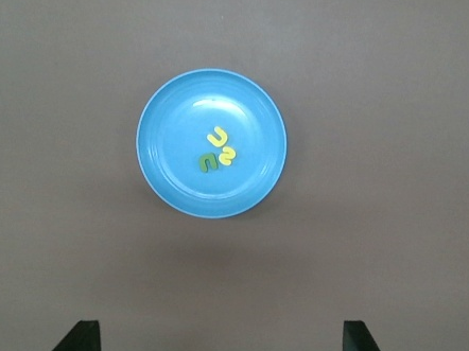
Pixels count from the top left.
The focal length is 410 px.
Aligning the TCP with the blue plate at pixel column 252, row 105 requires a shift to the right.
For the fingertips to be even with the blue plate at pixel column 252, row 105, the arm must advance 396 mm.
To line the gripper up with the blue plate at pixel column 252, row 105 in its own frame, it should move 13 mm to the right and 119 mm up.
